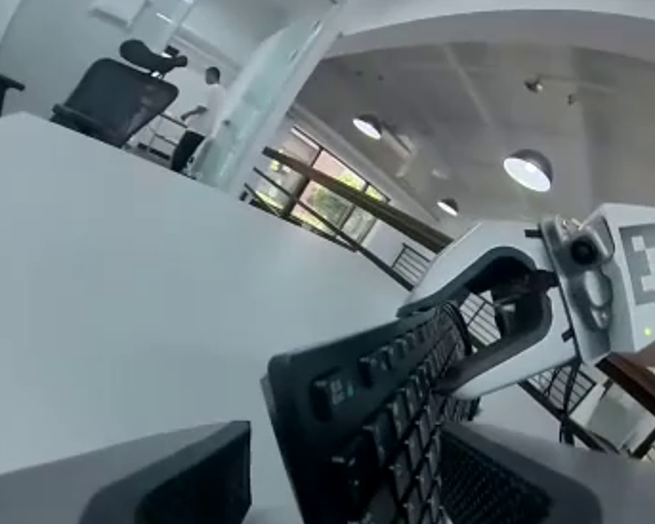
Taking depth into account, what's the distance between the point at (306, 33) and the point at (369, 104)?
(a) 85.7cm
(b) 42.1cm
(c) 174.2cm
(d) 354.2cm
(d) 354.2cm
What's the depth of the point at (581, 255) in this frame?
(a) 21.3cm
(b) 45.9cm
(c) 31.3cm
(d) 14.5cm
(d) 14.5cm
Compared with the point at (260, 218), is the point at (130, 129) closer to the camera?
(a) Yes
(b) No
(b) No
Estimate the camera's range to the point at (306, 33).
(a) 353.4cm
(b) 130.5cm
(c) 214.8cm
(c) 214.8cm
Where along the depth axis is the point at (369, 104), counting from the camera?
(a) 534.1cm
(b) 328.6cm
(a) 534.1cm
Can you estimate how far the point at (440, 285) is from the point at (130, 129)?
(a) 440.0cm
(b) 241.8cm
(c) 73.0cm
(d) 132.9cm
(d) 132.9cm
